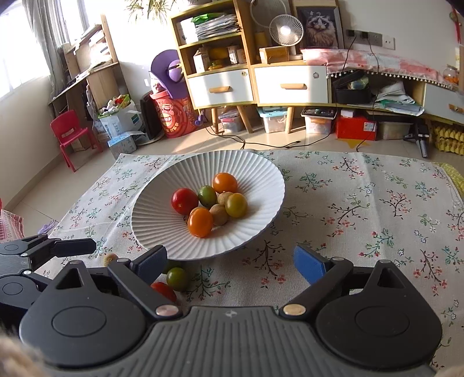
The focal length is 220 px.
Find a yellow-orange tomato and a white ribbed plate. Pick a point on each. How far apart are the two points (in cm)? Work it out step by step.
Yellow-orange tomato: at (224, 182), depth ≈ 29.1 cm
White ribbed plate: at (157, 224), depth ≈ 26.8 cm
Gap across the image ≈ 10.4 cm
Depth gap = 29.1 - 26.8 = 2.3 cm
Distance = √(gap across the image² + depth gap²) = √(10.4² + 2.3²) = 10.7 cm
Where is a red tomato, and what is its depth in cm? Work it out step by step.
Position in the image: (184, 199)
Edge pixels: (174, 210), (193, 191)
Apparent size = √((193 - 174)² + (210 - 191)²) = 27 px
Actual size ≈ 3.5 cm
Depth = focal length · actual size / apparent size = 220 · 3.5 / 27 = 28.5 cm
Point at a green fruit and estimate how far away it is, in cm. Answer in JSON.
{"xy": [176, 279], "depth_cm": 21.1}
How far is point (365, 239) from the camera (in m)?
0.208
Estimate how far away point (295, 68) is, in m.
0.845
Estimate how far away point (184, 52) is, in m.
0.976
